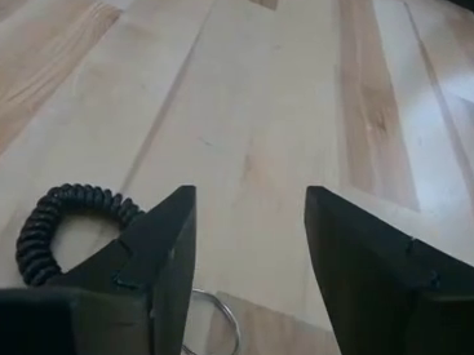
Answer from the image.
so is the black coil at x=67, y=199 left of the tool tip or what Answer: Yes
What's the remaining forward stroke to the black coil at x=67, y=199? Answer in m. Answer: 0.030 m
